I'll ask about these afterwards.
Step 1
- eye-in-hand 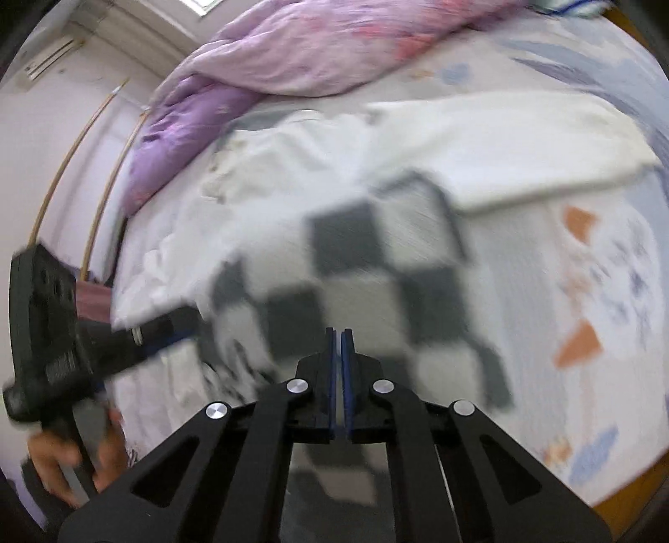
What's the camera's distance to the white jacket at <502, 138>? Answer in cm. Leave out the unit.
24.3
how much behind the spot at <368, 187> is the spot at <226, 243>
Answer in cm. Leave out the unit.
11.6
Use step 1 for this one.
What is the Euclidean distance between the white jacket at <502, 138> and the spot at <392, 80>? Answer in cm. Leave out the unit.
25.3
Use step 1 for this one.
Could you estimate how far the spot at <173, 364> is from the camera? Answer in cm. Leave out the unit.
37.0
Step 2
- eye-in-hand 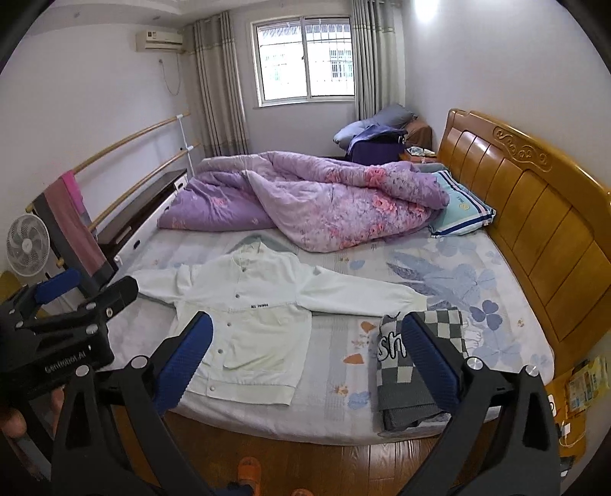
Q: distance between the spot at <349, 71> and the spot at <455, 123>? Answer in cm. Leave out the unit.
212.0
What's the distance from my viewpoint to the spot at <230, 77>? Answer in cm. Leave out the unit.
257.0
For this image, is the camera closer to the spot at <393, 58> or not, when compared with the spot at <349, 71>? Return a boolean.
True
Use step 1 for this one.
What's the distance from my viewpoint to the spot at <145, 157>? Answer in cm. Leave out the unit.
73.8
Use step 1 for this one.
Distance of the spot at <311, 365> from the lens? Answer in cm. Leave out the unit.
11.5
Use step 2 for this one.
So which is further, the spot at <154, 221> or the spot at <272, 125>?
spot at <272, 125>
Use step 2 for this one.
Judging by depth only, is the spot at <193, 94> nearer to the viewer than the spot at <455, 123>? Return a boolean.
False
